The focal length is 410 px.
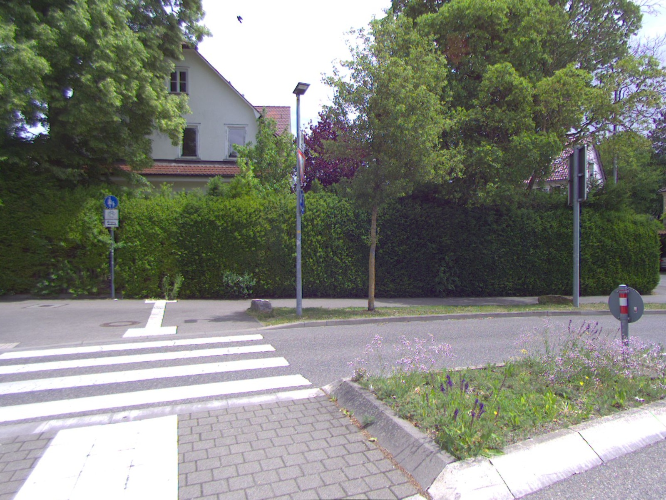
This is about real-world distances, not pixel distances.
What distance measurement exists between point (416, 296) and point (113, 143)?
1121cm

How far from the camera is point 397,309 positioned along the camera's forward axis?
9738 mm

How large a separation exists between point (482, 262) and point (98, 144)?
13821 millimetres

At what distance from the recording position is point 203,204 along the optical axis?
1393 cm

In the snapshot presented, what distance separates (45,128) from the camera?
13203mm

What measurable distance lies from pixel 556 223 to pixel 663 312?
554cm

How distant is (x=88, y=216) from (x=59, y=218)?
2.87 ft

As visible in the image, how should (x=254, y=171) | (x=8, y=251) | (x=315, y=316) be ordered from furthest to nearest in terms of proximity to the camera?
(x=254, y=171), (x=8, y=251), (x=315, y=316)

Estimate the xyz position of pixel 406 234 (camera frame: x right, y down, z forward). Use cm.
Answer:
(261, -53, 1445)

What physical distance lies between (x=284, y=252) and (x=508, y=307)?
23.9 ft

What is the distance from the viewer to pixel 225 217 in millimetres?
13831

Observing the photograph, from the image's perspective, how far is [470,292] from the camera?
14.8 meters

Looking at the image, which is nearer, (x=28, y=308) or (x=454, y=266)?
(x=28, y=308)

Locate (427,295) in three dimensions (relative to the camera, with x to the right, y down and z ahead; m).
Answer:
(3.25, 1.51, 13.89)

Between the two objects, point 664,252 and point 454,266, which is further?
point 664,252

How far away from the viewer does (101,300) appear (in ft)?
40.5

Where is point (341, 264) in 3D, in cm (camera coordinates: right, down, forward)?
(30, 49, 1419)

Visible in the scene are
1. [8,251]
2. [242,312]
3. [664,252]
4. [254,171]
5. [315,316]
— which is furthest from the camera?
[664,252]

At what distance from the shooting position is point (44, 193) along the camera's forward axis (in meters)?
13.6

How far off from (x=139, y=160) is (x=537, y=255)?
1472 centimetres

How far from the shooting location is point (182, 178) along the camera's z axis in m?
19.7

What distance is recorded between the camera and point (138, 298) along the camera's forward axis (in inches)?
514

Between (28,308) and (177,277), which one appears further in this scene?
(177,277)
